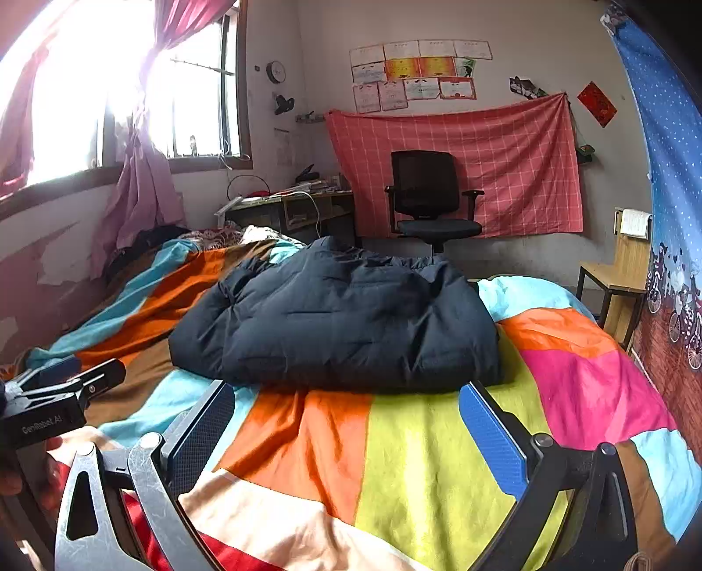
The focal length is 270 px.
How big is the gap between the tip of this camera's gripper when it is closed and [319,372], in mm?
210

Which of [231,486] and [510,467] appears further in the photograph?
[231,486]

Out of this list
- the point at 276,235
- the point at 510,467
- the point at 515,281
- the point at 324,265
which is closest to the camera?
the point at 510,467

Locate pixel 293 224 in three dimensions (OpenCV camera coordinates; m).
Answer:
(-0.241, -0.370, 1.187)

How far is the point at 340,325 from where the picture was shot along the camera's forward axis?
336mm

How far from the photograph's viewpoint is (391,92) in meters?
1.560

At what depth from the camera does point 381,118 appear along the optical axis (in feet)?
5.318

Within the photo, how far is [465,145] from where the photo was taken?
1.523 metres

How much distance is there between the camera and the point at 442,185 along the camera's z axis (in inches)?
62.84

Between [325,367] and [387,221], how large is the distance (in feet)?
5.822

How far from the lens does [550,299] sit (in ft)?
1.624

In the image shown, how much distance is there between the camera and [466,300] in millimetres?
372

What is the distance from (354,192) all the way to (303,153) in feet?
1.675

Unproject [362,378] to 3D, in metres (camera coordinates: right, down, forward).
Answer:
(0.020, 0.090, 0.321)

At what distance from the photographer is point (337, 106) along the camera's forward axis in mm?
1725

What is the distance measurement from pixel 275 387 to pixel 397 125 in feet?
6.318

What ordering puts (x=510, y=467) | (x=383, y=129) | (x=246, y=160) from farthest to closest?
(x=383, y=129) > (x=246, y=160) > (x=510, y=467)

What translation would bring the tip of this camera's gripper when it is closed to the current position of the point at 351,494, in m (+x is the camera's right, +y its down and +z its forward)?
(0.004, 0.149, 0.090)

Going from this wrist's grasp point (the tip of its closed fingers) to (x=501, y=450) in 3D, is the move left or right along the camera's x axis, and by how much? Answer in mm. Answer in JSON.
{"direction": "right", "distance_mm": 50}

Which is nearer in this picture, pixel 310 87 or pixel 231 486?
pixel 231 486

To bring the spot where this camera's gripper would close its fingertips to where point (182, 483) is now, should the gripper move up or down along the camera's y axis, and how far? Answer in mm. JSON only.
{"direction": "down", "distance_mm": 19}

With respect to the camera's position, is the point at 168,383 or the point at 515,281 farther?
the point at 515,281

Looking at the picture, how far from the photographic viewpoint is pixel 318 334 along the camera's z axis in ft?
1.095

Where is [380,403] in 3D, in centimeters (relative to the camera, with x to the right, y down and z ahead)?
(4.3, 12.5, 32.6)

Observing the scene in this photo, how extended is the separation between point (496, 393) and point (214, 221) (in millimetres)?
1291

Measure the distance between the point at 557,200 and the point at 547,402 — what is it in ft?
6.467

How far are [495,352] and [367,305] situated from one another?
17.7 centimetres
